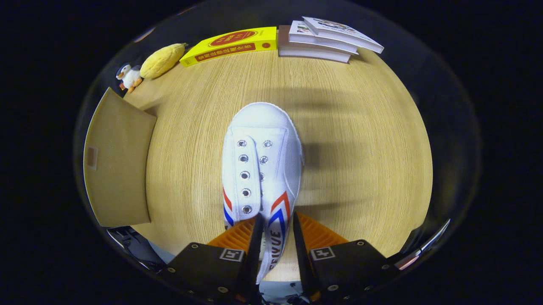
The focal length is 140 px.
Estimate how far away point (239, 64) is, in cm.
23.0
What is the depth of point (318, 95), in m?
0.202
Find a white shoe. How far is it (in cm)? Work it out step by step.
Location: (263, 156)
Endpoints: (223, 187), (296, 198)
Size in pixels = sqrt((296 - 223)^2 + (198 - 187)^2) = 74 px
Physical size ≈ 7.3 cm
Distance from the camera = focal length * physical size / size in pixels = 140 * 7.3 / 74 = 13.8 cm
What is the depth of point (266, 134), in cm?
13.7
